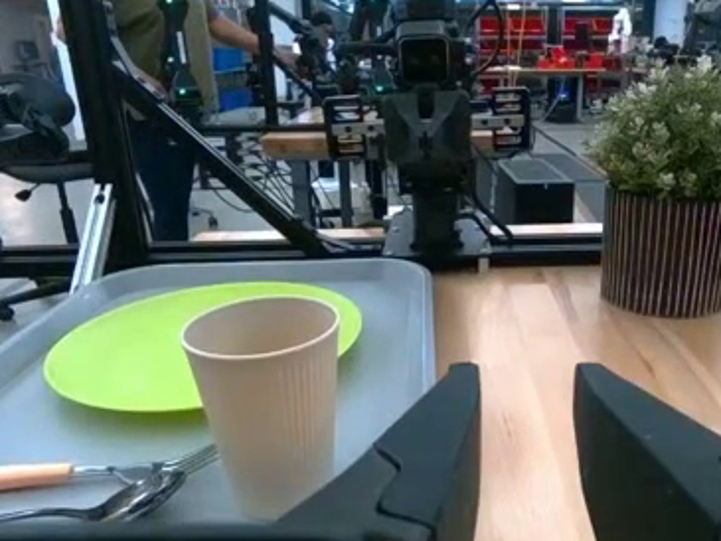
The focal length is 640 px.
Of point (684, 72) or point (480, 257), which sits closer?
point (684, 72)

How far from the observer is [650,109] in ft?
1.77

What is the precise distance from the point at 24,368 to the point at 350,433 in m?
0.30

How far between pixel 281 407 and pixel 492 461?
0.487 feet

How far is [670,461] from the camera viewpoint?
0.07 metres

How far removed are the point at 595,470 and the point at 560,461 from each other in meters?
0.33

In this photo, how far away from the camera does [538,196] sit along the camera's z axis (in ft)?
4.90

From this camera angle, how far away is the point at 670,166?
0.53 metres

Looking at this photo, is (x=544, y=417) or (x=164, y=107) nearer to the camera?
(x=544, y=417)

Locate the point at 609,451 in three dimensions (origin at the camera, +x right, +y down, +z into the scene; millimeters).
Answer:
(33, 24, 81)

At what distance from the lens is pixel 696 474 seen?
2.47 inches

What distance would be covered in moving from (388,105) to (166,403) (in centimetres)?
31.2

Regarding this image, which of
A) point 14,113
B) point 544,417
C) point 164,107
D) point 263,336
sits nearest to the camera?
point 263,336

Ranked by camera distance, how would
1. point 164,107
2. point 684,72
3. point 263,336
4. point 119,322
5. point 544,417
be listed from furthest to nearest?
point 164,107
point 119,322
point 684,72
point 544,417
point 263,336

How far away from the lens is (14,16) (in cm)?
468.8

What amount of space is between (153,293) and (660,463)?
27.50 inches

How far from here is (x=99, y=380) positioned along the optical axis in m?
0.52

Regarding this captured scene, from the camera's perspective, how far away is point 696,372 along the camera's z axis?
0.48 meters

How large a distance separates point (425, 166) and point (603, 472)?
653mm

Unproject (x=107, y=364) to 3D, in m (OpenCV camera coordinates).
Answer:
(-0.199, 0.076, 0.550)

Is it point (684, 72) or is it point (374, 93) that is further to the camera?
point (374, 93)

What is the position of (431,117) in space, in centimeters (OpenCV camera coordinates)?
(6.4, -13.4, 56.3)

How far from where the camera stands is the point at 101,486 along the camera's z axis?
40.6 cm
